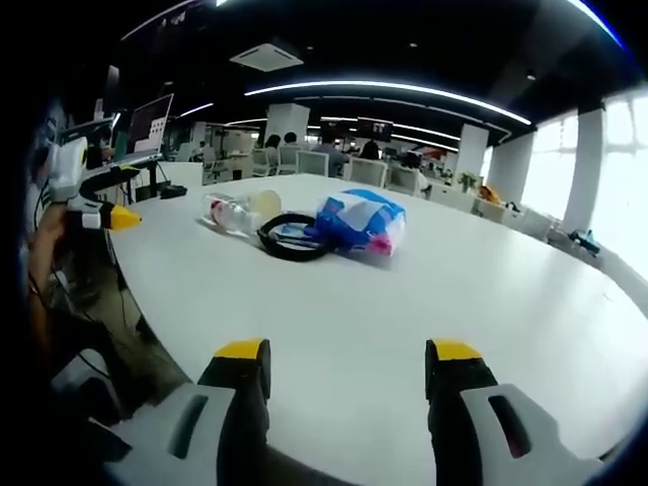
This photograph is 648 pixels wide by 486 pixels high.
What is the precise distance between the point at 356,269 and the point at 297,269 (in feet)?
0.278

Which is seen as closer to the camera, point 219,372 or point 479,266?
point 219,372

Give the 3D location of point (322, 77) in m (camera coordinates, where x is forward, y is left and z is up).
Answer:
(3.434, 0.379, 3.596)

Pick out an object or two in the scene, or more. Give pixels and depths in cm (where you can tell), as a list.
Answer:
- cable (294, 236)
- bottle (238, 213): 33.9 cm
- packet (361, 222): 32.6 cm
- white table (486, 304): 25.9 cm

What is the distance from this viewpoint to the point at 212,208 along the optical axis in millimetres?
353

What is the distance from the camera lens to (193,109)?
3.595 metres

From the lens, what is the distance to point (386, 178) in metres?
2.903

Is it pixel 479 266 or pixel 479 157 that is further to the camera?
pixel 479 157

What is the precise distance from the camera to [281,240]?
1.139ft

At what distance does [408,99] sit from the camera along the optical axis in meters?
3.874

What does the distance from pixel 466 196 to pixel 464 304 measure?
10.922ft

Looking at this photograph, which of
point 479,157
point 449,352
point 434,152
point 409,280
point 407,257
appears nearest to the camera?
point 449,352

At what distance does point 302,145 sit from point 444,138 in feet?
12.596

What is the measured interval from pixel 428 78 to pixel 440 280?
4.596 meters

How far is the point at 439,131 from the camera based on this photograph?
4426 millimetres

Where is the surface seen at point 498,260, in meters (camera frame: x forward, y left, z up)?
(0.437, -0.404, -0.033)

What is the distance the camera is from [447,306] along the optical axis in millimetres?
249

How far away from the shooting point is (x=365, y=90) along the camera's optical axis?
3.925 m
